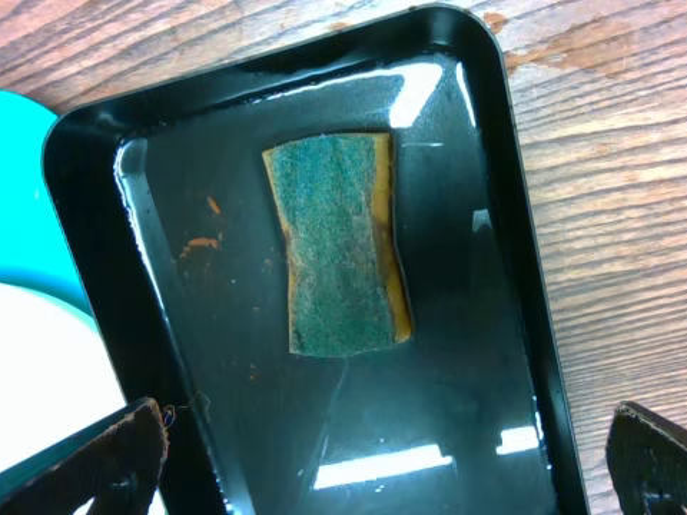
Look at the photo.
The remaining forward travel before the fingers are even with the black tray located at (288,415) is 11 cm.
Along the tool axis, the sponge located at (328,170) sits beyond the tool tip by 12 cm.
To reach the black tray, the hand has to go left.
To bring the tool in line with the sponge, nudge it left.
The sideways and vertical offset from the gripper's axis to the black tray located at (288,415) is 5 cm left and 11 cm down.
